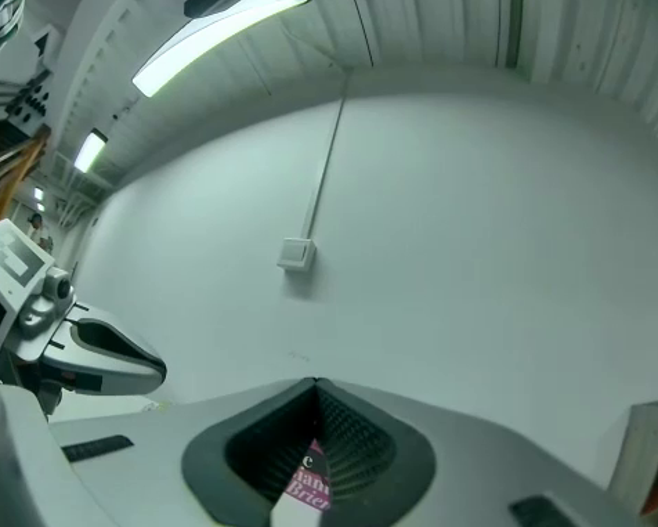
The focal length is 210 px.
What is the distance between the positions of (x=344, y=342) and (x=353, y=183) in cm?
47.8

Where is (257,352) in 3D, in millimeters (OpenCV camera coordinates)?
(-197, 245, 526)

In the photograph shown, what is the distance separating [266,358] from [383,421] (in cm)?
52.6

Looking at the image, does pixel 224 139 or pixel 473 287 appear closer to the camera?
pixel 473 287

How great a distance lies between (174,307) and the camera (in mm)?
706

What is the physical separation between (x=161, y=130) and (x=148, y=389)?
8.129 feet

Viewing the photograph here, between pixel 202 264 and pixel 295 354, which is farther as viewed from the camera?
pixel 202 264

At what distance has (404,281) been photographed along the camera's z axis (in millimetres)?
485

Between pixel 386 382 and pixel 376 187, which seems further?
pixel 376 187

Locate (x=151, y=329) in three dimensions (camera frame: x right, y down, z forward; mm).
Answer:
(-786, 284, 712)

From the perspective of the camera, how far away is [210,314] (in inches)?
24.78

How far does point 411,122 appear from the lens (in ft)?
2.249

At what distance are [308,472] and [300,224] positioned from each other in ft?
2.124

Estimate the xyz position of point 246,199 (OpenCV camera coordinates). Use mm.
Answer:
(-327, -260, 787)

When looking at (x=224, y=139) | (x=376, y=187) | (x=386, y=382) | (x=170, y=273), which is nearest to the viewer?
(x=386, y=382)

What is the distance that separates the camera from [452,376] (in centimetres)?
37.2

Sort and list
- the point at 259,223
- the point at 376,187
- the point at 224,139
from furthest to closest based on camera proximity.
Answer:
the point at 224,139
the point at 259,223
the point at 376,187

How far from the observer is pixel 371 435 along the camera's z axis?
0.205 ft

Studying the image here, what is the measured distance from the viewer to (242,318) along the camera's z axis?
583 mm

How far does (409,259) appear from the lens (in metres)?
0.501

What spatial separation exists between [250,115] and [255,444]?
155.2cm

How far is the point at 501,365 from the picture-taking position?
347mm

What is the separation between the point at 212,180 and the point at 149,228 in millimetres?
570
